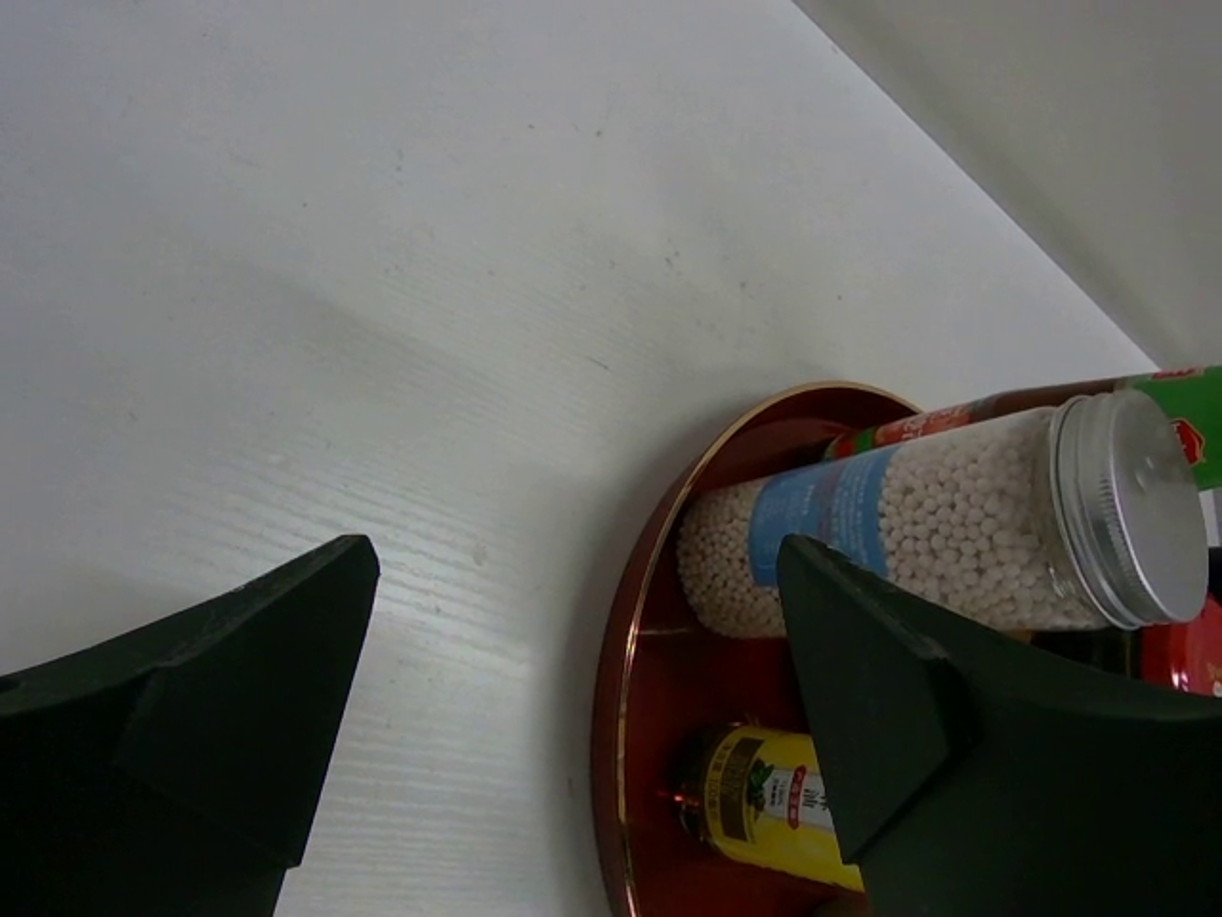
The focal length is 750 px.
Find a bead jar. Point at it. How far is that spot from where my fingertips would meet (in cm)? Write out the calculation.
Where the fingertips would meet: at (573, 552), depth ≈ 14.9 cm
Bead jar: at (1045, 516), depth ≈ 17.3 cm
Forward = object depth − fingertip depth = 17.3 − 14.9 = 2.4 cm
Right of the fingertips ≈ 11.0 cm
Down from the fingertips ≈ -0.5 cm
Distance = √(forward² + right² + down²) = √(2.4² + 11.0² + (-0.5)²) = 11.3 cm
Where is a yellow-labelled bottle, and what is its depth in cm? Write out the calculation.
Location: (753, 801)
Opposite edges: (762, 867), (795, 733)
Size in pixels = √((795 − 762)² + (867 − 733)²) = 138 px
Real size ≈ 4.2 cm
Distance = focal length × real size ÷ size in pixels = 750 × 4.2 ÷ 138 = 22.8 cm
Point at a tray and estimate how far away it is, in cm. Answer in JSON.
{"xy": [676, 679], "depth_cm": 27.0}
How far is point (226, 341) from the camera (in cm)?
20.5
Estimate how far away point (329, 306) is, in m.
0.224
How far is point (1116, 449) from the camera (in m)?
0.168
